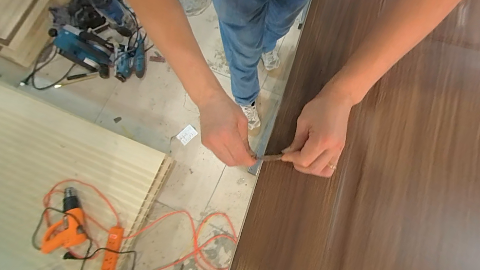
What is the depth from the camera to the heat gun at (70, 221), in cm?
96.8
